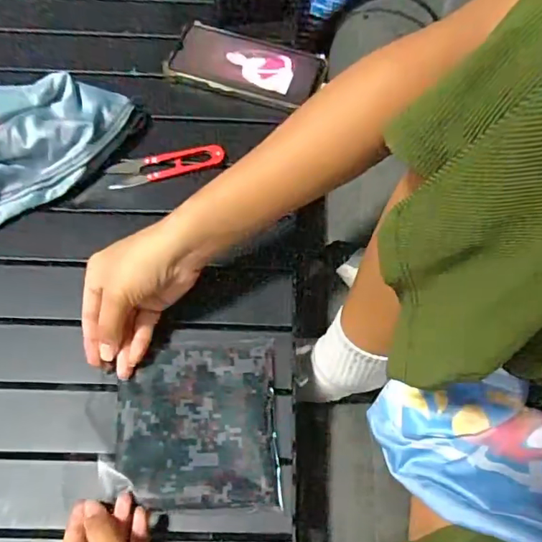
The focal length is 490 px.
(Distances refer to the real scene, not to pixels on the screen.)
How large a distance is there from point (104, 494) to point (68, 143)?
32.2 centimetres

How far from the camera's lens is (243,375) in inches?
15.75

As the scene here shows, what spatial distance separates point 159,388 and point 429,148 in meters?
0.272

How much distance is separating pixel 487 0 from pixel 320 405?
35.7 cm

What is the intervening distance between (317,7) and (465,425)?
0.562 metres

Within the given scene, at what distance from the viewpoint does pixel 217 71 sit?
0.566m

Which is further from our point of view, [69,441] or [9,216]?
[9,216]

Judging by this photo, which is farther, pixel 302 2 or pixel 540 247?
pixel 302 2

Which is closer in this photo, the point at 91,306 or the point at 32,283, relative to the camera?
the point at 91,306

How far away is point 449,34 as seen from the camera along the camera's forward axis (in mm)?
339

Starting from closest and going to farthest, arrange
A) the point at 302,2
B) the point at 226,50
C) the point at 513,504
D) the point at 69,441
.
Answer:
the point at 513,504
the point at 69,441
the point at 226,50
the point at 302,2

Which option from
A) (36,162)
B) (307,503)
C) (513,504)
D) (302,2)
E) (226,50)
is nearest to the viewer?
(513,504)

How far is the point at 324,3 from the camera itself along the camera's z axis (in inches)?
27.31

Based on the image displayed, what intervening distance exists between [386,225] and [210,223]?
15.1 centimetres

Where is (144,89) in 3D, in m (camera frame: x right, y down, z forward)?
(-0.134, -0.185, 0.561)

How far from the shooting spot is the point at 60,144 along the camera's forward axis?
1.597 feet

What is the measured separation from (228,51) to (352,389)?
38.9 cm

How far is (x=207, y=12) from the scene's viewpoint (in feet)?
2.151

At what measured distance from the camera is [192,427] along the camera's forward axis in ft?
1.233

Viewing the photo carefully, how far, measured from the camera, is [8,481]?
1.200 ft

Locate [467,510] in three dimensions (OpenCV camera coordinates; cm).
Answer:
(15.1, 18.4, 34.9)

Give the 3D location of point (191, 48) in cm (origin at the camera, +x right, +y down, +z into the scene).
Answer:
(-8.5, -23.0, 57.1)

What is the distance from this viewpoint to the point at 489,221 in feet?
0.729
